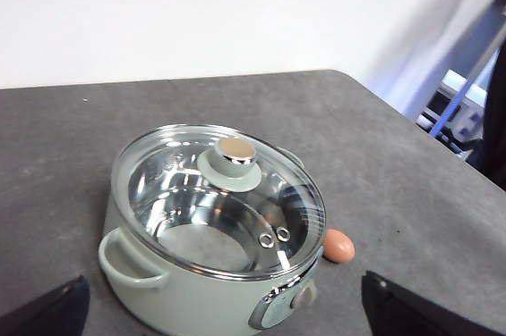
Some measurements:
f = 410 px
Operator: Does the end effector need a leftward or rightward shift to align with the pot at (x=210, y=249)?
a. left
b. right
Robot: a.
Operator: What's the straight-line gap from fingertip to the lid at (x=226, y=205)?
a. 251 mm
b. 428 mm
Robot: b.
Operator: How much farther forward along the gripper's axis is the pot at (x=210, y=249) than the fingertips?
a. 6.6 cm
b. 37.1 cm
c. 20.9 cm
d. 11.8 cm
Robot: b.
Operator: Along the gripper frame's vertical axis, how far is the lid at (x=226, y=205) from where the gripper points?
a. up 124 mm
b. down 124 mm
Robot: b.
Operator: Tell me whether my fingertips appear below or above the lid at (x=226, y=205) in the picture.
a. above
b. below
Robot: b.
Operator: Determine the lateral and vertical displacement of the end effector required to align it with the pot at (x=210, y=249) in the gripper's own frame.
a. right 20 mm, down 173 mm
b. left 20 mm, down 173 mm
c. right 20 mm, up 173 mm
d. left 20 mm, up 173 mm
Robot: b.
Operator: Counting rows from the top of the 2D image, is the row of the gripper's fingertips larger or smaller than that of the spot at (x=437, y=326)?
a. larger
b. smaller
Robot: b.
